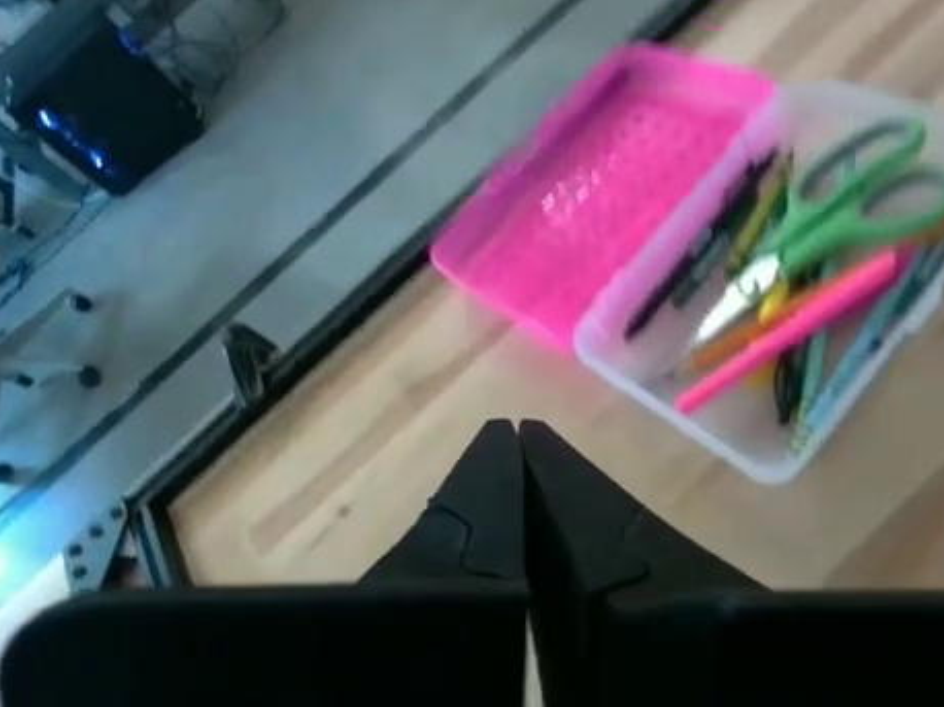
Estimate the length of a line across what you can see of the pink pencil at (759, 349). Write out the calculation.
Real span ≈ 13.3 cm
Opposite edges: (677, 405), (903, 254)
Span in pixels = √((903 - 677)² + (405 - 254)²) = 272 px
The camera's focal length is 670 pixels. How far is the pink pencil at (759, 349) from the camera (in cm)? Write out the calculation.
Distance from the camera = focal length × real span / span in pixels = 670 × 13.3 / 272 = 32.8 cm
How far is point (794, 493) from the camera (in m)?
0.316
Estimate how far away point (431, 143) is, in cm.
204.3
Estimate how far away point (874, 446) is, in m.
0.311
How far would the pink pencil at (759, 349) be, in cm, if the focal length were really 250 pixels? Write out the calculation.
Distance from the camera = focal length × real span / span in pixels = 250 × 13.3 / 272 = 12.2 cm
